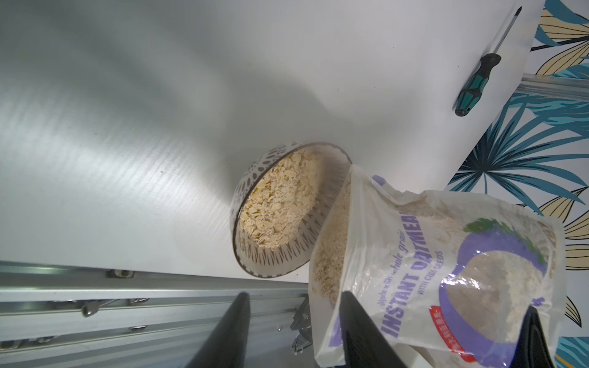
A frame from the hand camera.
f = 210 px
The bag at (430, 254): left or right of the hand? right
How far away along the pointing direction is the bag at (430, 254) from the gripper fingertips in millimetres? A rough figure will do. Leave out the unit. 33
